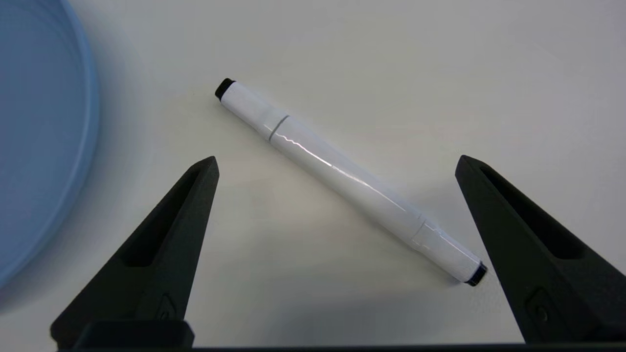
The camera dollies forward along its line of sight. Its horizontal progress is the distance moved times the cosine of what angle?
81 deg.
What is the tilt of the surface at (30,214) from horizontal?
6 deg.
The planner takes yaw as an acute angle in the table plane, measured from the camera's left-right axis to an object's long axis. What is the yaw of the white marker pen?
37 deg.
